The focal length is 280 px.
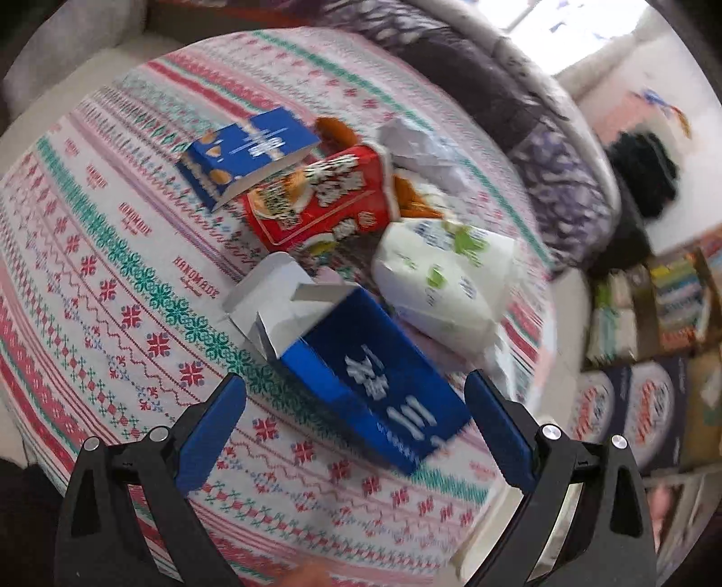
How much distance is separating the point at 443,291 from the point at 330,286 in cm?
6.2

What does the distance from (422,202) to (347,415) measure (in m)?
0.15

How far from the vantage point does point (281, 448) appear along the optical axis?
0.500 ft

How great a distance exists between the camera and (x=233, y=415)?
0.312 feet

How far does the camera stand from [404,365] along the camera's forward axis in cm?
13.6

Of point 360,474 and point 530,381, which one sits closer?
point 360,474

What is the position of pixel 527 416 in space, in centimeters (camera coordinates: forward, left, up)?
(7.4, -5.7, -3.9)

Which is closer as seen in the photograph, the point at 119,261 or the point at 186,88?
the point at 119,261

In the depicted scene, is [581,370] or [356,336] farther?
[581,370]

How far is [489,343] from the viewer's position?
13.8cm

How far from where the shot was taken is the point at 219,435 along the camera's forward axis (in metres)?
0.08

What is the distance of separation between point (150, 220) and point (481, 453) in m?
0.33

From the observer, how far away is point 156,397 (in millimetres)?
130

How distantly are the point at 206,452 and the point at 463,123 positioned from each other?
1.534ft

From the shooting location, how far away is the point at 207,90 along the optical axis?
0.19 meters

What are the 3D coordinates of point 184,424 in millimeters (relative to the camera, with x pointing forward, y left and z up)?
(69, 54, -40)

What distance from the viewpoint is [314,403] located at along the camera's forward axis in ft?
0.55

